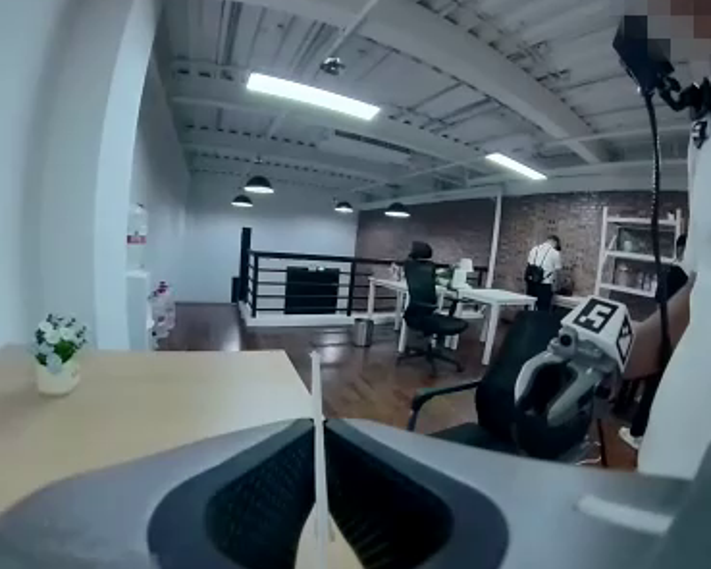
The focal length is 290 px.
the spot at (390, 157) z-depth: 4.14m
the spot at (392, 186) depth (from camera): 5.35m
the spot at (43, 323) distance from lens: 0.43m
extra depth of the spot at (372, 211) over the spot at (367, 122): 2.57m
the spot at (224, 176) depth estimate: 4.56m
the spot at (309, 164) distance to camera: 4.64m
the spot at (372, 211) / the spot at (224, 176) distance: 3.00m
3D distance between the spot at (390, 157) and the spot at (392, 186): 1.23m
